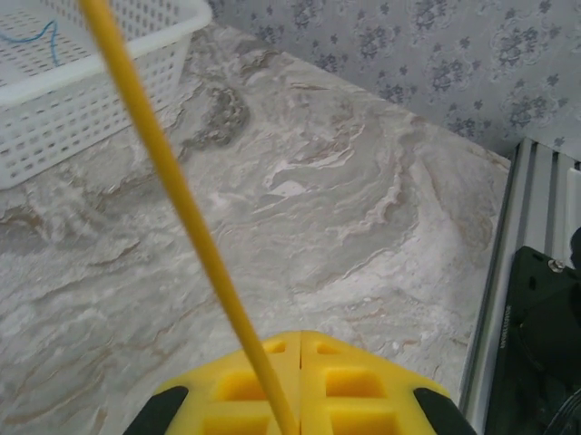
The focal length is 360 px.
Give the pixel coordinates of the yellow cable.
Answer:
[177, 185]

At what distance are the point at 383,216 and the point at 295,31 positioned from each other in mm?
370

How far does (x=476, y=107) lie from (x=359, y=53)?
185 mm

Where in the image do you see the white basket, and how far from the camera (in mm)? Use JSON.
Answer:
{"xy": [91, 113], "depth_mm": 292}

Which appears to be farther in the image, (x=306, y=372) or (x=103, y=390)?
(x=103, y=390)

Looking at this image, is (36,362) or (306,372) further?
(36,362)

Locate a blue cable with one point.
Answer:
(40, 35)

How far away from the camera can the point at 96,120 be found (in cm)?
30.6

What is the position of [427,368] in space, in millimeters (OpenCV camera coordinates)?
(100, 113, 266)

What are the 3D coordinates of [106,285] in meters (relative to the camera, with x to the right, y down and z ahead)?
(-0.138, 0.049, 0.260)

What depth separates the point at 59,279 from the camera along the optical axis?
256 millimetres

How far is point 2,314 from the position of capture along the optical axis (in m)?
0.23

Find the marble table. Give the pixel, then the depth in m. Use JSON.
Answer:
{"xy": [345, 208], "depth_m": 0.349}

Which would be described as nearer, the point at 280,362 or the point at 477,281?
the point at 280,362

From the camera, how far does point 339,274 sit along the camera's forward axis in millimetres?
303

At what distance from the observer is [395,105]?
480mm

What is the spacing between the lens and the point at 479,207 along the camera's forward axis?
15.22 inches

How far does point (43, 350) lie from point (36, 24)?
0.41 m

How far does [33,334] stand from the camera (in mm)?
231

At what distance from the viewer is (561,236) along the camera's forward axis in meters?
0.38
